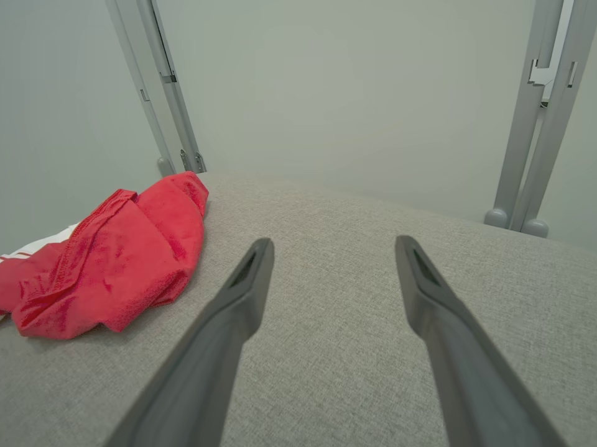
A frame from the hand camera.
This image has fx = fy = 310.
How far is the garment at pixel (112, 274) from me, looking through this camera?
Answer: The camera is 26.2 centimetres from the garment at pixel (112, 274).
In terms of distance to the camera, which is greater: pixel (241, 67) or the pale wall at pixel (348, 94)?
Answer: My answer is pixel (241, 67).
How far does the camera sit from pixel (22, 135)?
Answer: Close to 80.7 centimetres.
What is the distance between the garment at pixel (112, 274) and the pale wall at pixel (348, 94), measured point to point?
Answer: That's roughly 57.7 centimetres.
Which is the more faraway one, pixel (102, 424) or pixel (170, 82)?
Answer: Pixel (170, 82) is the farther one.
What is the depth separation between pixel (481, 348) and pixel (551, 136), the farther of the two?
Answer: Around 38.8 centimetres, I think.
